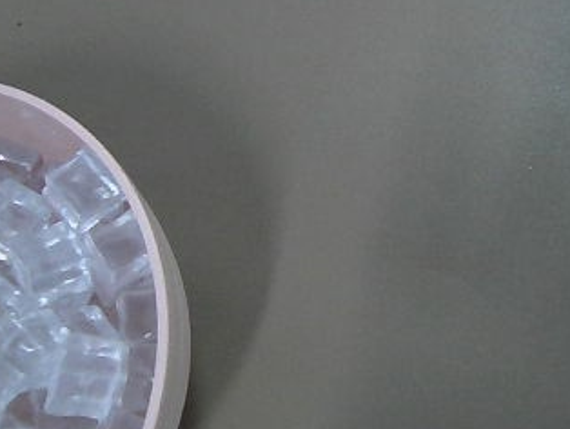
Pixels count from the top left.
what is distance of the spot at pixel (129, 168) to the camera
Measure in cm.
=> 40.3 centimeters
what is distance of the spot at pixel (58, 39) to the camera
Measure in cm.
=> 43.0 centimeters
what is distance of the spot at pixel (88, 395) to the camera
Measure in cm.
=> 31.9 centimeters
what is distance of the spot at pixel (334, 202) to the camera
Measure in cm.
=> 37.1 centimeters
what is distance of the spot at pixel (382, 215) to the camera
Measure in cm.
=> 36.4 centimeters
